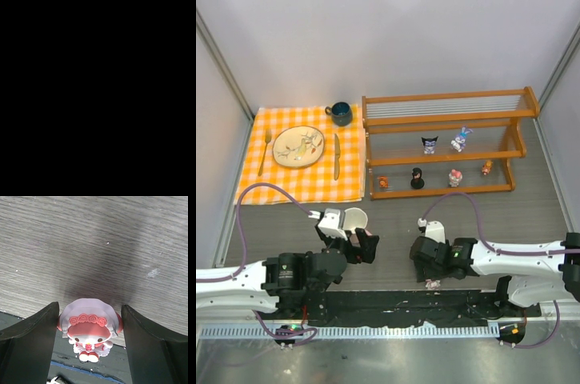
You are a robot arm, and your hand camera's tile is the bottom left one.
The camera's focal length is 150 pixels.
camera to the point at (118, 343) distance pls
Give it in centimeters. 17.7
Depth reading at the point at (69, 375) in centimeters? 21.1
Determine whether the pink-white bonnet figurine at (90, 329) is positioned at a distance of less than 23 cm from the camera. Yes.
whats closer to the camera the point at (56, 314) or the point at (51, 368) point at (56, 314)
Depth order question: does the point at (74, 335) come after the point at (39, 300) going away from the camera? No.
